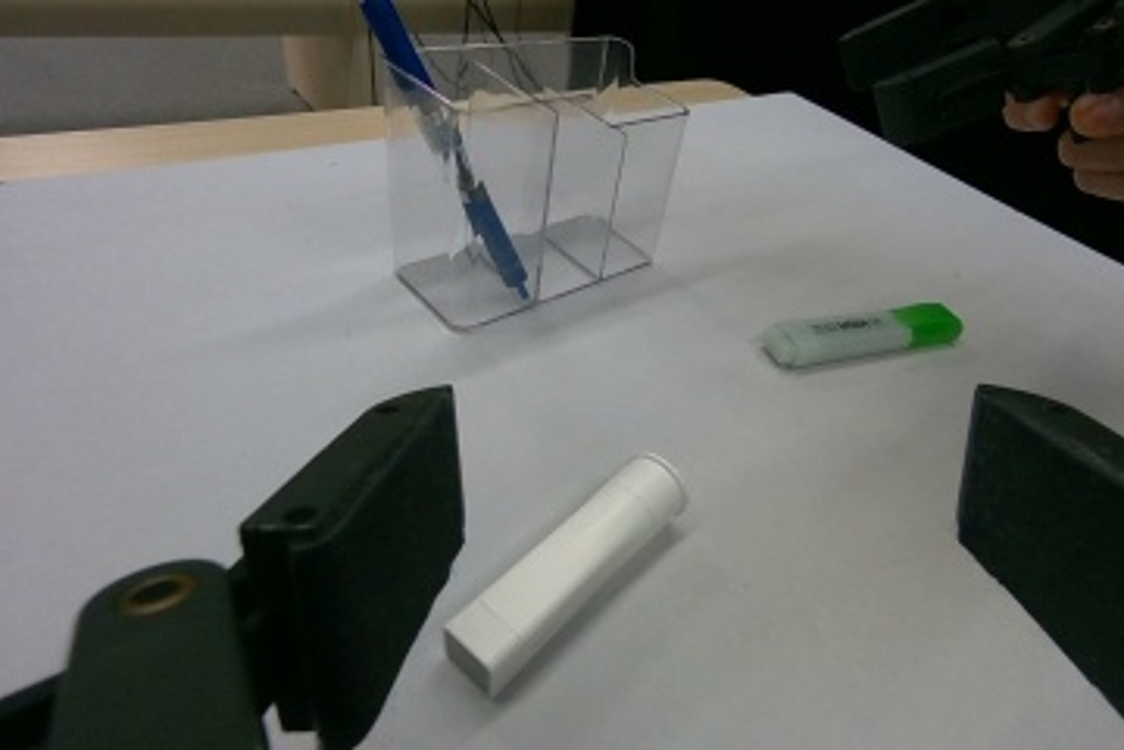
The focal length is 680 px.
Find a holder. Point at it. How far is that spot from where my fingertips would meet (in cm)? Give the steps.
Where the fingertips would meet: pixel (716, 420), depth ≈ 11.4 cm
Holder: pixel (535, 142), depth ≈ 26.5 cm
Forward = object depth - fingertip depth = 26.5 - 11.4 = 15.1 cm
Right of the fingertips ≈ -5.8 cm
Down from the fingertips ≈ -9.9 cm
Total distance = √(forward² + right² + down²) = √(15.1² + (-5.8)² + (-9.9)²) = 19.0 cm
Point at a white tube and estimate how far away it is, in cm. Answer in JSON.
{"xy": [504, 626], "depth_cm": 18.5}
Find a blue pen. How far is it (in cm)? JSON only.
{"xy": [501, 254], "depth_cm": 29.2}
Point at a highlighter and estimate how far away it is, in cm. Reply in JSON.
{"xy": [807, 342], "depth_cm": 32.7}
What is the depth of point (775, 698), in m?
0.204
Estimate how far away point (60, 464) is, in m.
0.215
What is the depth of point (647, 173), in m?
0.327
